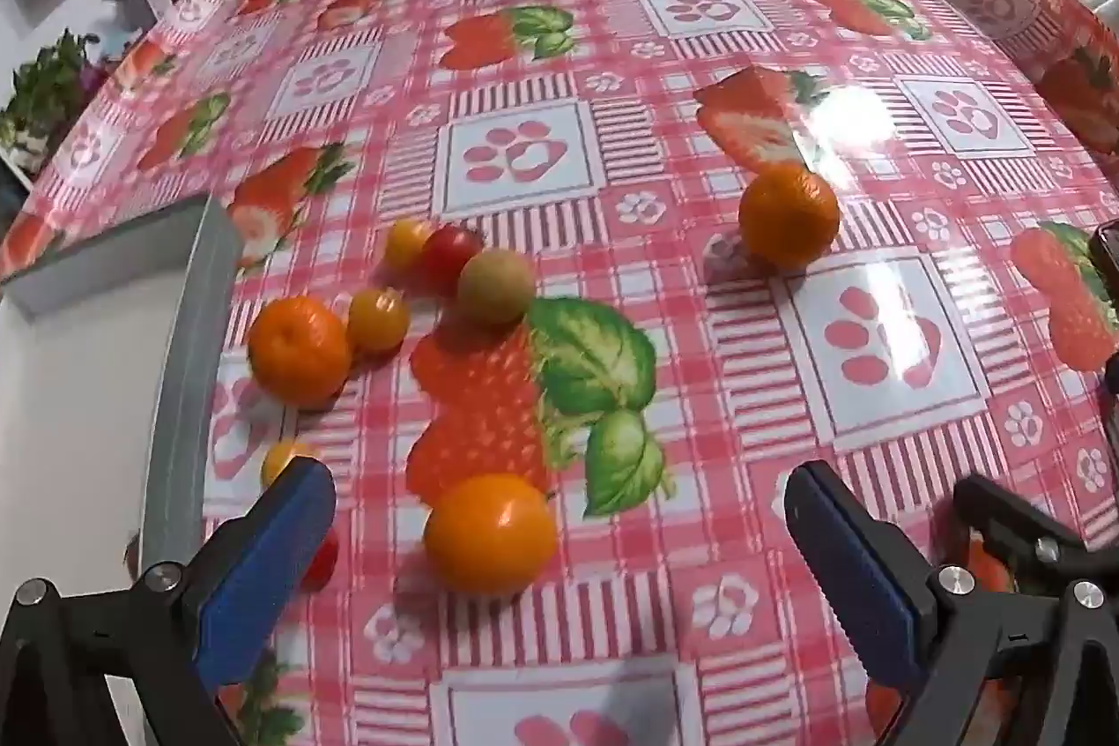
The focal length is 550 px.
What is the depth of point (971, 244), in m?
0.185
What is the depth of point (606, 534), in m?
0.150
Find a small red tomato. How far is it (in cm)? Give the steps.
Position in the image: (451, 246)
Opposite edges: (429, 285), (464, 227)
Size in the image = √((464 - 429)² + (285 - 227)²) = 68 px
Real size ≈ 2.5 cm
Depth = focal length × real size / size in the image = 550 × 2.5 / 68 = 20.2 cm
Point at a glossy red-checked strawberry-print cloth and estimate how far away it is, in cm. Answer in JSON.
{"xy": [681, 683], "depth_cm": 12.2}
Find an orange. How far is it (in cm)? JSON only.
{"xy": [490, 533], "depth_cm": 12.7}
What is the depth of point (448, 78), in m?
0.295
